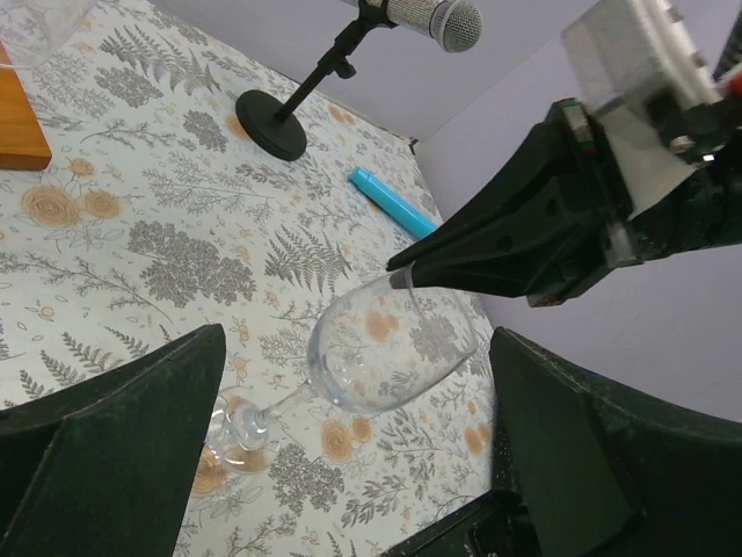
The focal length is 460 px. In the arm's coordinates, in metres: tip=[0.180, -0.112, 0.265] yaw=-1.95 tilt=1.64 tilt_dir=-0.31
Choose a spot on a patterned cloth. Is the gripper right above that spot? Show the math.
Patterned cloth: pixel (160, 226)
Spot straight below the gripper: (72, 516)
Gap right in the picture ≈ -0.032 m (measured parallel to the ground, though from here the point appears right of the landing spot)
Gap up in the picture ≈ 0.246 m
Picture right, in the arm's axes = (cos(yaw), sin(yaw)) = (cos(-1.95), sin(-1.95)) = (-0.370, -0.929)
Picture up, in the arm's axes = (-sin(yaw), cos(yaw)) = (0.929, -0.370)
Move = gap right × picture right + gap up × picture up = -0.032 × (-0.370, -0.929) + 0.246 × (0.929, -0.370) = (0.240, -0.061) m
Target = tip + move = (0.180, -0.112) + (0.240, -0.061) = (0.420, -0.173) m
Distance to move = √(0.240² + (-0.061)²) = 0.248 m
Lined up (within 0.02 m)? 0.248 ≥ 0.02, so no
